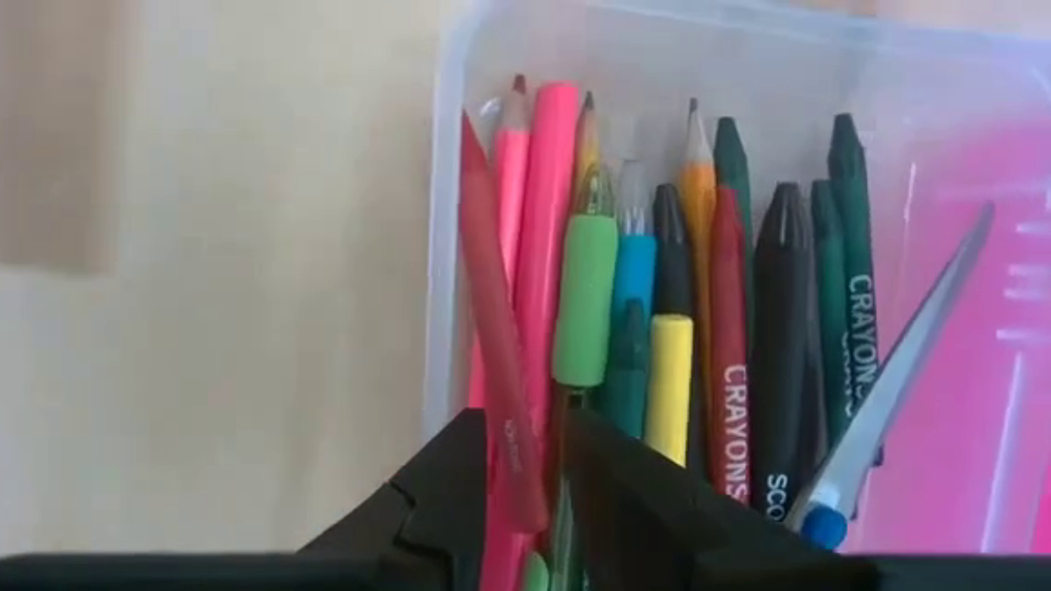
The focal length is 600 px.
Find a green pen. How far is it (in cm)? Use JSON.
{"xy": [826, 219], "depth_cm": 13.2}
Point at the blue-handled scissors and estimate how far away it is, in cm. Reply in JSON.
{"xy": [835, 484], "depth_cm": 12.5}
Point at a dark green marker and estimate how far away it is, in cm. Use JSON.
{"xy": [846, 153], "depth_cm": 13.6}
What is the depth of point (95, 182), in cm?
11.3
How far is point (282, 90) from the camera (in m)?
0.119
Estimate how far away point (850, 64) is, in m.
0.147
